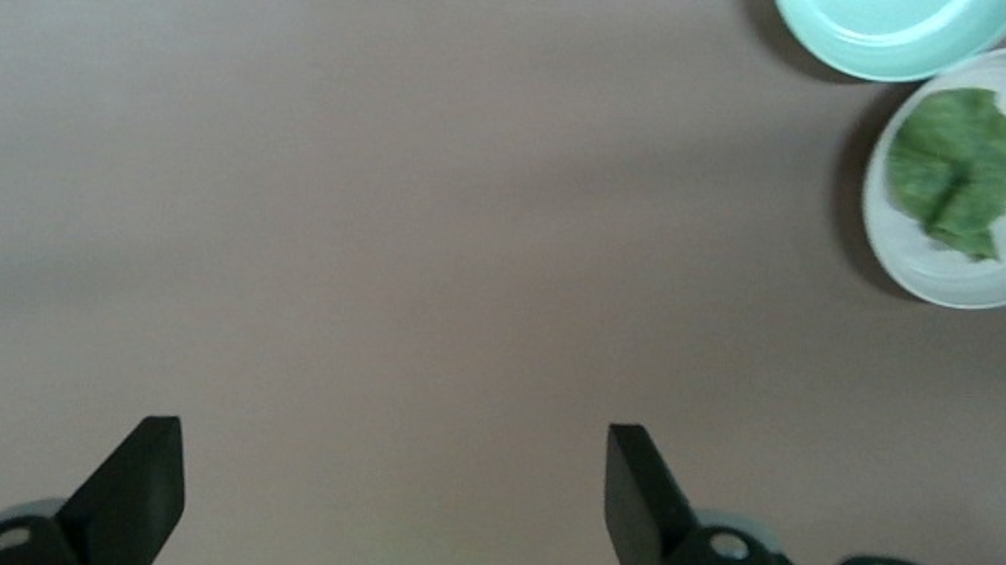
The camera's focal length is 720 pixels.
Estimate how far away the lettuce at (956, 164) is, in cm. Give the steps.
Physical span ≈ 11.6 cm
Edges: (932, 239), (982, 87)
Span in pixels = √((982 − 932)² + (239 − 87)²) = 160 px
Depth = focal length × physical span ÷ span in pixels = 720 × 11.6 ÷ 160 = 52.2 cm
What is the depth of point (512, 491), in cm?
60.3
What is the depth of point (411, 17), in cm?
50.0
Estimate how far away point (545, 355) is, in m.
0.572
